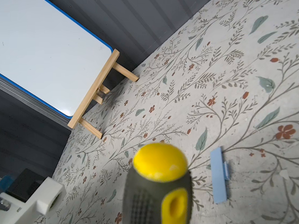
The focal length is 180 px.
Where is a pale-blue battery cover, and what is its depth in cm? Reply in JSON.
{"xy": [219, 179], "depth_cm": 20.0}
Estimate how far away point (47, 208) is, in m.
0.18
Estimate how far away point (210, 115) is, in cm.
26.2
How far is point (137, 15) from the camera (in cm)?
52.2
